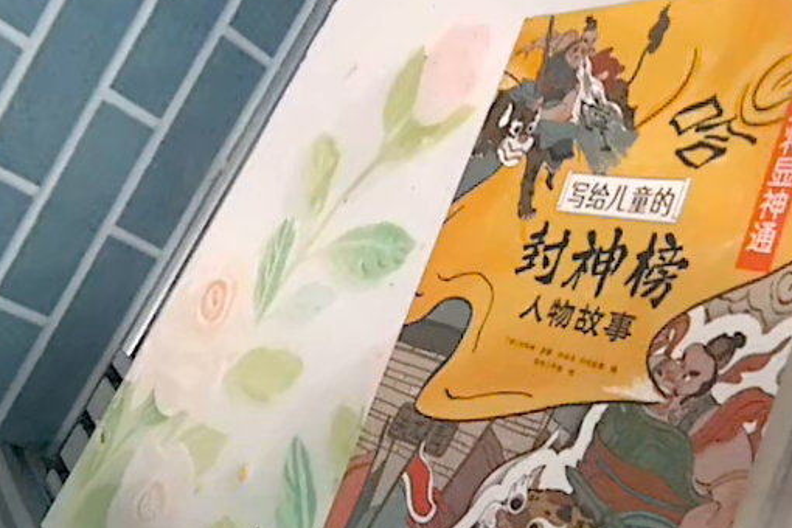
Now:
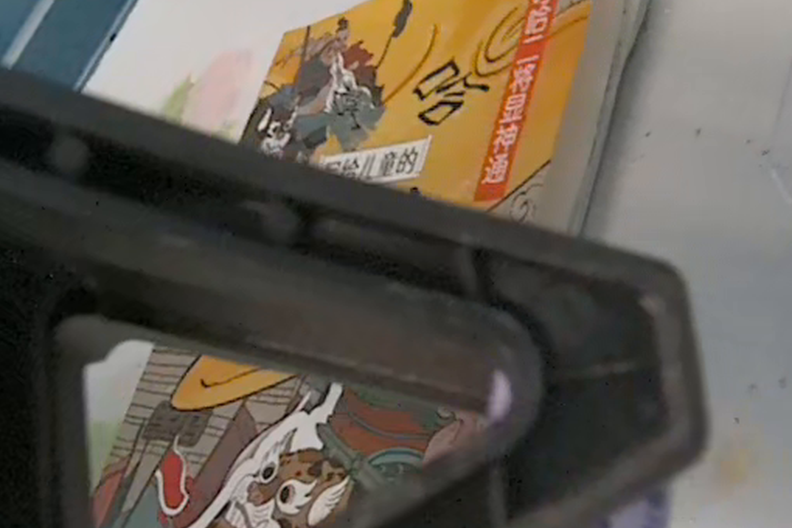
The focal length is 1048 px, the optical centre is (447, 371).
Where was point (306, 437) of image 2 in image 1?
[555, 477]
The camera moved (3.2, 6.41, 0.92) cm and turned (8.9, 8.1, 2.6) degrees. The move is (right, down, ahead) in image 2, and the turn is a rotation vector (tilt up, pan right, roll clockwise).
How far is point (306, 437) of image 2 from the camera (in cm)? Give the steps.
Match in image 1: (555, 477)
Lens distortion: small
Corrected for the turn = (555, 477) rotated by (-8.9, -8.1, -2.6) degrees = (416, 643)
Shift in y = 643 - 437 = 206 px
Pixels from centre = 643 - 371 = 272 px
Depth = (focal length * move down - pixels from centre * move ahead) / shift = (1048 * 6.41 - 272 * 0.92) / 206 = (6717.68 - 250.24) / 206 = 6467.44 / 206 = 31.4 cm
